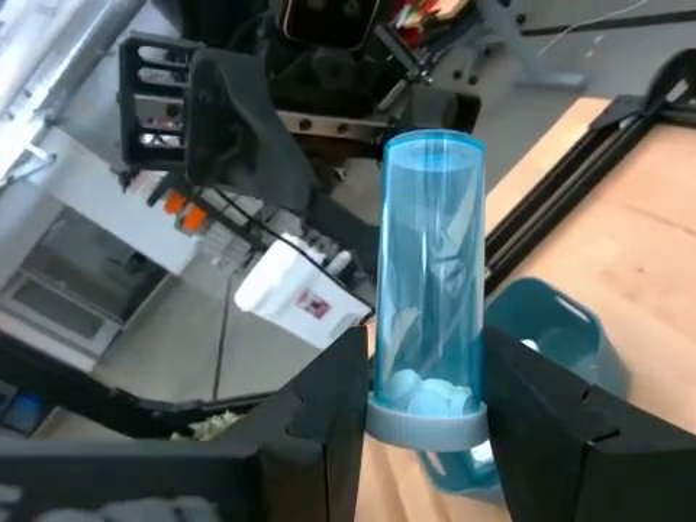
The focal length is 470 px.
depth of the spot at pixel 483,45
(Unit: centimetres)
339.1
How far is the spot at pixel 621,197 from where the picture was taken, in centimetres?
54.0
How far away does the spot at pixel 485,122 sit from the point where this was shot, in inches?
112.9
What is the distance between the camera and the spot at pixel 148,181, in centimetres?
244.3
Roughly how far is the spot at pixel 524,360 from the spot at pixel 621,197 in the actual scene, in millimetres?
553
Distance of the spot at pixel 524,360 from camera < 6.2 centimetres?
Nope.
